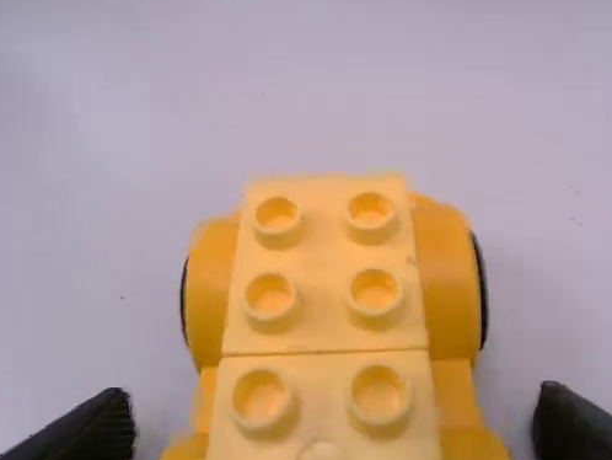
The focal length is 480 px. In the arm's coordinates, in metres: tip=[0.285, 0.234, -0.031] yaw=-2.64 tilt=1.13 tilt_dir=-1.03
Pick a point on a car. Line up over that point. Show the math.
Car: at (323, 352)
Where the gripper would land: (331, 412)
Offset right in the image ~ 0.001 m
Offset up in the image ~ 0.000 m
Image right, in the arm's axes = (cos(yaw), sin(yaw)) = (cos(-2.64), sin(-2.64)) = (-0.877, -0.481)
Image up, in the arm's axes = (-sin(yaw), cos(yaw)) = (0.481, -0.877)
Move = offset right * image right + offset up * image up = 0.001 * (-0.877, -0.481) + 0.000 * (0.481, -0.877) = (-0.001, 0.000) m
New position = tip + move = (0.285, 0.234) + (-0.001, 0.000) = (0.284, 0.234) m
Length of the move = sqrt((-0.001)**2 + 0.000**2) = 0.001 m
Lined up before moving (within 0.02 m)? 0.001 < 0.02, so yes
